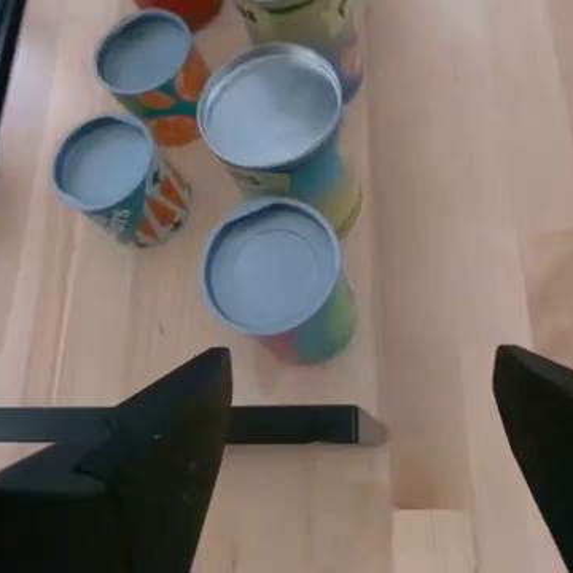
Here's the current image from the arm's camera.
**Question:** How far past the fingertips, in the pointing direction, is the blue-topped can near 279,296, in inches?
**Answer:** approx. 4.5 in

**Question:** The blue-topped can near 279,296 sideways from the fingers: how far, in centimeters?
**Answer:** 3.1 cm left

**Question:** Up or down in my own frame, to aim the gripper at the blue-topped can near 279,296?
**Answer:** down

